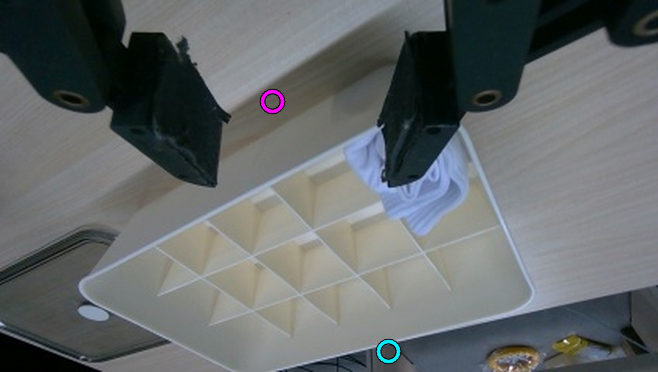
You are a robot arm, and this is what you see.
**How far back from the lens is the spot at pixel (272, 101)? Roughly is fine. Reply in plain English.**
Roughly 23 cm.

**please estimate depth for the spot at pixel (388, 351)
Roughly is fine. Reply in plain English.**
Approximately 195 cm.

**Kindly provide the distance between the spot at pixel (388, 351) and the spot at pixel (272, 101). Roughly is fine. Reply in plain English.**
Best guess: 204 cm.

